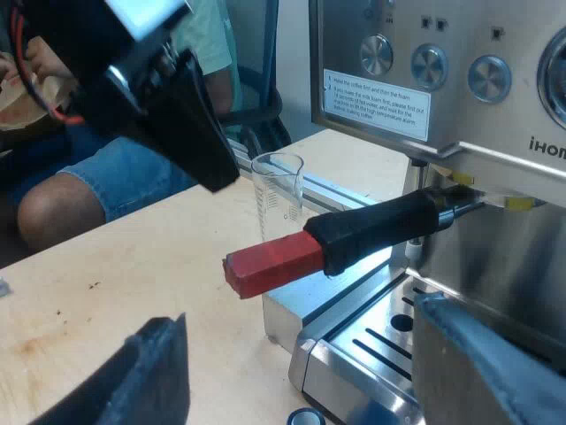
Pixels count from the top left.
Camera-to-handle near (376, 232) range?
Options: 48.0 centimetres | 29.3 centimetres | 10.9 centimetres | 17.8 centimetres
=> 29.3 centimetres
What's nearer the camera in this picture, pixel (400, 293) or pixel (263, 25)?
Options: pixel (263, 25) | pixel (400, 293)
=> pixel (400, 293)
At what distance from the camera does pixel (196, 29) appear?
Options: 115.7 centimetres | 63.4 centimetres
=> 115.7 centimetres
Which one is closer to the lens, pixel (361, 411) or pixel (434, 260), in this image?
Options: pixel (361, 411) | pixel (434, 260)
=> pixel (361, 411)
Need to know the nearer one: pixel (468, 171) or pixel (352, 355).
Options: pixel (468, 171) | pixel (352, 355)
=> pixel (468, 171)
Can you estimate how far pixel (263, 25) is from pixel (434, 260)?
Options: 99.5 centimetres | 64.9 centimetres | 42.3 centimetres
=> 99.5 centimetres
